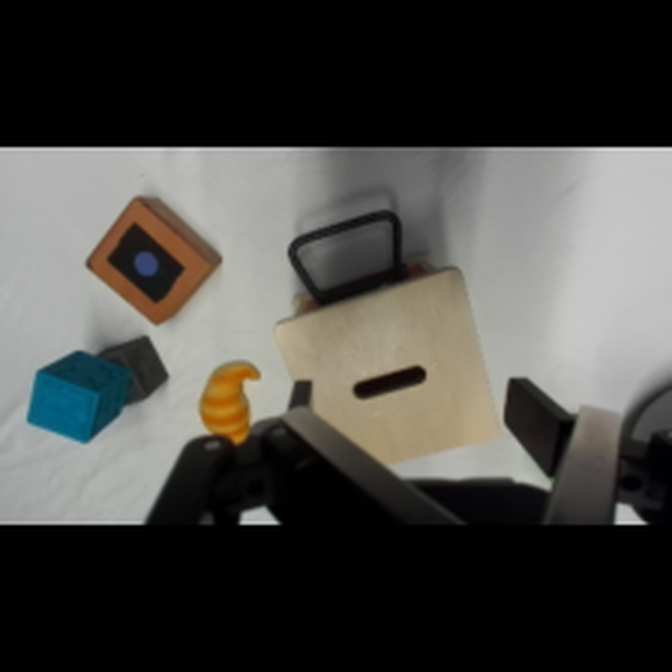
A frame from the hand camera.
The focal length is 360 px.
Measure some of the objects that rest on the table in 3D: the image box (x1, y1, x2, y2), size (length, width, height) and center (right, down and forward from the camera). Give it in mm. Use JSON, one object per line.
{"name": "blue cube", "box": [27, 351, 132, 444], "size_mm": [66, 66, 99], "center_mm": [-243, 48, 377]}
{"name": "dark gray cube", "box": [99, 336, 168, 405], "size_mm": [61, 31, 48], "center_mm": [-214, 33, 398]}

